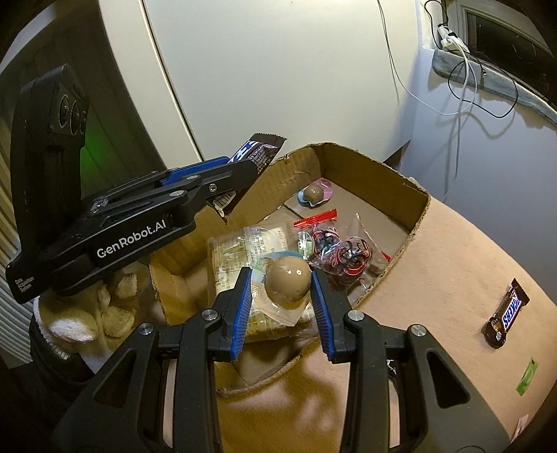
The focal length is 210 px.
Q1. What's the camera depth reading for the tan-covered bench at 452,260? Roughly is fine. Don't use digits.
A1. Eighteen centimetres.

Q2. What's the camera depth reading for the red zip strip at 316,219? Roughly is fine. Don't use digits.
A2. Twenty-two centimetres.

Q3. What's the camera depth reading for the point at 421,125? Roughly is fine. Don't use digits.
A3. Fifty-two centimetres.

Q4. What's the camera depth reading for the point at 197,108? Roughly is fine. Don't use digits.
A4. Nineteen centimetres.

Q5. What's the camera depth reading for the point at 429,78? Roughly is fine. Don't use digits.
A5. Thirty-nine centimetres.

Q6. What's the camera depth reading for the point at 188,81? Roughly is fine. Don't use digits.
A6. Sixteen centimetres.

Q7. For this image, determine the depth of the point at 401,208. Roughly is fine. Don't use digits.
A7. Twenty-two centimetres.

